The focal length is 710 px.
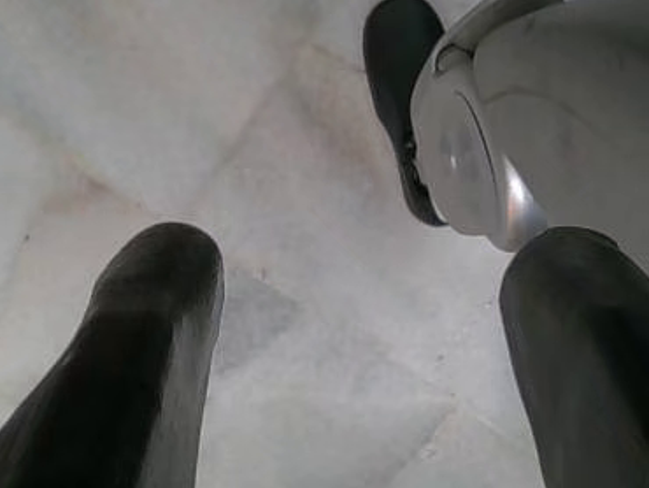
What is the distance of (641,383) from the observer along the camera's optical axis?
0.222 ft

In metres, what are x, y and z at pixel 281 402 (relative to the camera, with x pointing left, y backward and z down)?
(0.039, -0.657, 0.149)

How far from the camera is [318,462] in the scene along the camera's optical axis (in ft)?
2.220

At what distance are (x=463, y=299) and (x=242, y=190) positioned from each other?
217 mm

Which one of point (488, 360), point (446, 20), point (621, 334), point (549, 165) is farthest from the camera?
point (488, 360)

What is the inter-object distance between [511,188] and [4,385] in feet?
1.844

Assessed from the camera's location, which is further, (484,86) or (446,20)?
(446,20)

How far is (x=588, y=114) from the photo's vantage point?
0.159m

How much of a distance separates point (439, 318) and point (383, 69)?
0.739ft

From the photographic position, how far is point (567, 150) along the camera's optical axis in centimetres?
16.8

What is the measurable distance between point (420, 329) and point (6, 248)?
14.89 inches

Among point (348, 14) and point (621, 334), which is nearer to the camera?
point (621, 334)

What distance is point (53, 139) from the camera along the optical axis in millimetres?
595

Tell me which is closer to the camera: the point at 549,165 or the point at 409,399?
the point at 549,165

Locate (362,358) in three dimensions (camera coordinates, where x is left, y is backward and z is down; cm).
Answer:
(-3.6, -64.6, 10.6)

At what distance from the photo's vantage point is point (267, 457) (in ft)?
2.205

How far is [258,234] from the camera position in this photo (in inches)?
24.35

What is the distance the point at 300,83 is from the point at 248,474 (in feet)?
1.224

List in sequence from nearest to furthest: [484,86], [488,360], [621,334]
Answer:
[621,334], [484,86], [488,360]

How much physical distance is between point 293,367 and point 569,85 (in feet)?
1.665

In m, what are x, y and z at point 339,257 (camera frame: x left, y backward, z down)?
(-0.014, -0.623, 0.012)

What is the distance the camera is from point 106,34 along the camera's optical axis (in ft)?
1.865

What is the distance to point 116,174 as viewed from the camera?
0.604 m
